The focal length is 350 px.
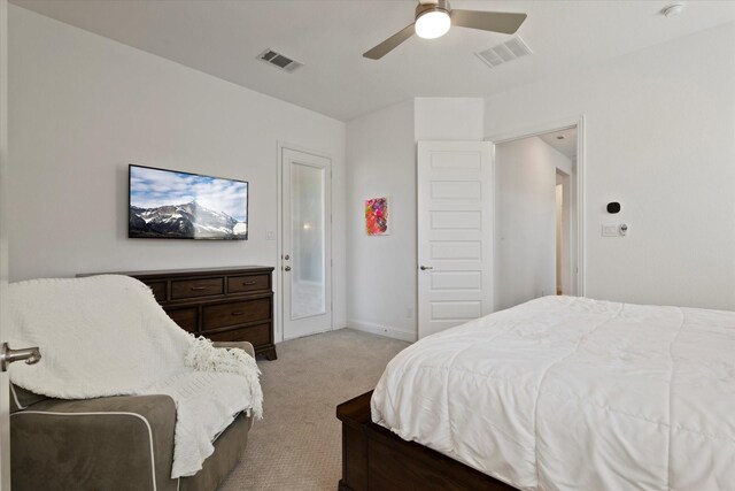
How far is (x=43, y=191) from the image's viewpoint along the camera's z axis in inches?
103

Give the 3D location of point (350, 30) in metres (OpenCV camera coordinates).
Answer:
(-0.13, -1.71, 2.82)

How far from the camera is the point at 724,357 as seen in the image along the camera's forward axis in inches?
47.3

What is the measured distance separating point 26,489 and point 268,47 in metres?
3.17

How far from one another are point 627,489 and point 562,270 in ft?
23.8

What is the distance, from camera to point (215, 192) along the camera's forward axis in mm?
3529

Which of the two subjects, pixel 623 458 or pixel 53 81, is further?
pixel 53 81

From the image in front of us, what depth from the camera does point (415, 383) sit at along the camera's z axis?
50.3 inches

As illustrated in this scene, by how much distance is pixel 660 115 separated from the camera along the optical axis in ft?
9.77

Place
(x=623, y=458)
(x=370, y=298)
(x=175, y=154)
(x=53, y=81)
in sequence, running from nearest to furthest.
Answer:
(x=623, y=458), (x=53, y=81), (x=175, y=154), (x=370, y=298)

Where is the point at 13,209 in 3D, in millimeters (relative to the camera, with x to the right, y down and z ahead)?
(-2493, -251, 2486)

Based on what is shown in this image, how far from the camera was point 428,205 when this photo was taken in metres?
3.97

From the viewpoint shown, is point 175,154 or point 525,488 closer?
point 525,488

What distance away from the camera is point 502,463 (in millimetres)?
1050

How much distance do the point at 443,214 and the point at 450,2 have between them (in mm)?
2022

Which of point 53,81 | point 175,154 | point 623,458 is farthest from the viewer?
point 175,154

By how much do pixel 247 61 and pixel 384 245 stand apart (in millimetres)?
2490

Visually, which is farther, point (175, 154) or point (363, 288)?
point (363, 288)

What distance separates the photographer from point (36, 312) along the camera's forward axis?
1577 mm

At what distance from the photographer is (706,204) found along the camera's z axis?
9.16 feet

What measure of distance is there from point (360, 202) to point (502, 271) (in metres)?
2.21

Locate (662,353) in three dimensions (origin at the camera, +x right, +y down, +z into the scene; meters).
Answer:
(1.05, 0.39, 1.26)

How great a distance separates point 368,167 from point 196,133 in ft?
6.81
